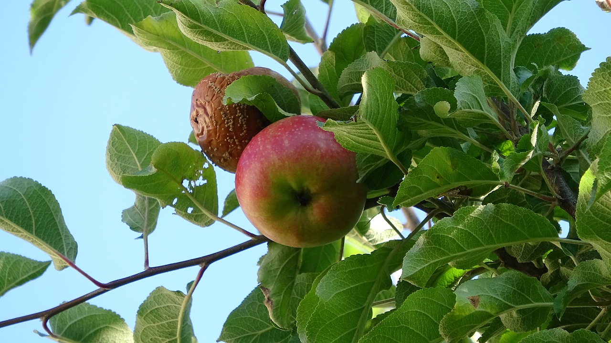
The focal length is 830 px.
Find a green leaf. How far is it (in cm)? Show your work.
Pixel: (473, 238)
Endpoints: (403, 262), (542, 216)
Apparent span = sqrt((542 - 403)^2 + (262 - 216)^2) = 146 px
Actual span: about 7.5 cm
Distance from the camera = focal length * actual span / apparent span = 830 * 7.5 / 146 = 42.6 cm
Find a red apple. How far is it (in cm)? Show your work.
Pixel: (299, 183)
Endpoints: (258, 133), (342, 236)
Apparent span = sqrt((342 - 258)^2 + (236 - 133)^2) = 133 px
Actual span: about 7.7 cm
Distance from the camera = focal length * actual span / apparent span = 830 * 7.7 / 133 = 48.1 cm
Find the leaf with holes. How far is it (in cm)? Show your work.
Pixel: (179, 182)
Endpoints: (150, 165), (217, 204)
Apparent span = sqrt((217 - 150)^2 + (204 - 165)^2) = 78 px
Actual span: about 4.9 cm
Distance from the camera = focal length * actual span / apparent span = 830 * 4.9 / 78 = 52.1 cm
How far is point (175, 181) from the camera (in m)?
0.519
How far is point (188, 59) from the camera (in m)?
0.548
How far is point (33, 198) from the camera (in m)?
0.540
